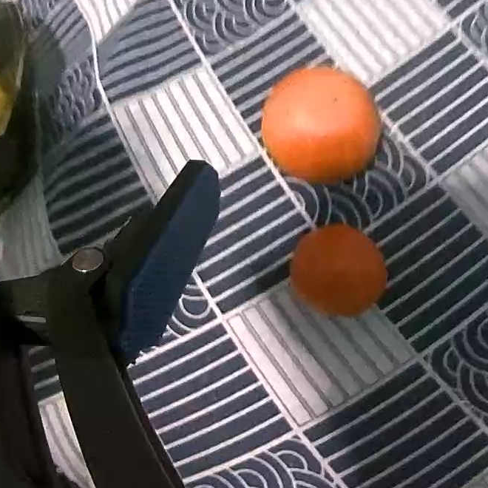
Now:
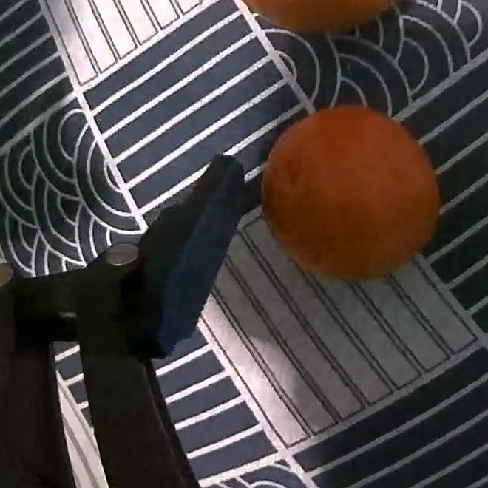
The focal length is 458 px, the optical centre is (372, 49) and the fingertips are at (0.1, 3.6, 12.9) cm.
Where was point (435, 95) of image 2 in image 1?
[386, 218]
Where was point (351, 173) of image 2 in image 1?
[337, 258]
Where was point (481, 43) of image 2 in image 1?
[414, 188]
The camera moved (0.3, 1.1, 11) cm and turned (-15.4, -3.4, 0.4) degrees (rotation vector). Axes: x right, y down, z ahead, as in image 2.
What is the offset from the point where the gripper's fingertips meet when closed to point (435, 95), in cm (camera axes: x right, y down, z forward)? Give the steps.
In image 1: (386, 218)
Lens distortion: small
Corrected for the turn = (386, 218) rotated by (15.4, 3.4, -0.4) degrees = (413, 88)
Parallax in x = 413 - 435 = -22 px
Pixels from centre = 413 - 372 = 41 px
Depth = (focal length * move right - pixels from centre * move ahead) / parallax = (458 * 0.3 - 41 * 11) / (-22) = (137.4 - 451) / (-22) = -313.6 / (-22) = 14.3 cm
Right of the camera = (x - centre x) * depth / focal length = (435 - 372) * 14.3 / 458 = 2.0 cm
Down from the camera = (y - centre y) * depth / focal length = (95 - 49) * 14.3 / 458 = 1.4 cm
From the fingertips = (right, down, depth) - fingertips = (2.0, 1.4, 14.3) - (0.1, 3.6, 12.9) = (1.9, -2.2, 1.4) cm
If I closed now, would that point be between the fingertips? no
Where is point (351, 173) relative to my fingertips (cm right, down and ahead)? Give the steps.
In image 1: (337, 258)
Lens distortion: too large to triangulate
Estimated depth: about 10.3 cm
Right of the camera = (x - centre x) * depth / focal length = (351 - 372) * 10.3 / 458 = -0.5 cm
Down from the camera = (y - centre y) * depth / focal length = (173 - 49) * 10.3 / 458 = 2.8 cm
From the fingertips = (right, down, depth) - fingertips = (-0.5, 2.8, 10.3) - (0.1, 3.6, 12.9) = (-0.6, -0.8, -2.6) cm
If I closed now, would that point be between the fingertips? maybe
